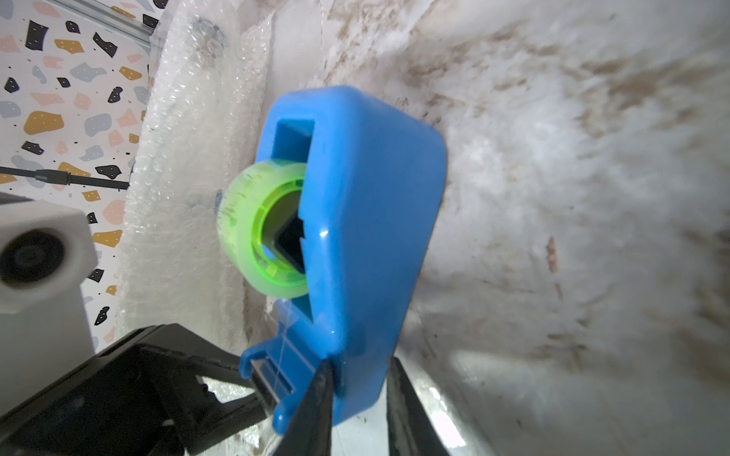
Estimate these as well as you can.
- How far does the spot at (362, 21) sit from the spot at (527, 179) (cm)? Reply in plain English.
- The spot at (362, 21) lies at a distance from the spot at (527, 179) of about 11.1cm.
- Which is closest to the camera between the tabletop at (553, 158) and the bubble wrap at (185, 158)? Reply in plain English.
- Comparing how far the tabletop at (553, 158) and the bubble wrap at (185, 158) are from the camera, the nearer is the tabletop.
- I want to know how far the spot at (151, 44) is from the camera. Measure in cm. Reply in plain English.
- From the lens, the spot at (151, 44) is about 60.8cm away.
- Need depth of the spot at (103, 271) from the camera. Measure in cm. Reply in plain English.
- Seen from the camera, the spot at (103, 271) lies at a depth of 62.5cm.
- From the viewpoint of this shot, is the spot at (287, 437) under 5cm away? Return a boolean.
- false
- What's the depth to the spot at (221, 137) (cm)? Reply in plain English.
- The spot at (221, 137) appears at a camera distance of 19.3cm.
